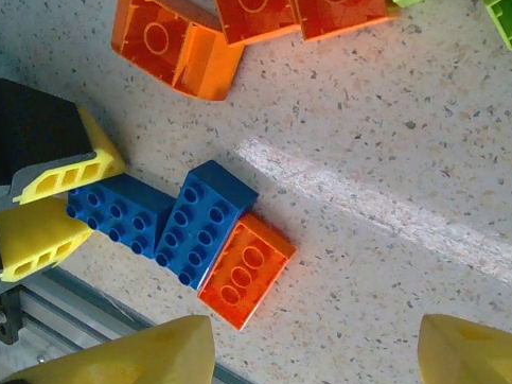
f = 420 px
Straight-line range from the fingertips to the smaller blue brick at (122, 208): 16.4 cm.
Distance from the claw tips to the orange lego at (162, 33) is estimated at 14.3 cm.
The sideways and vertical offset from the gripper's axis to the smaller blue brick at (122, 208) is 10.2 cm left and 3.8 cm down.
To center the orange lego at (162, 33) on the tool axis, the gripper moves 6.4 cm left and 5.1 cm up.
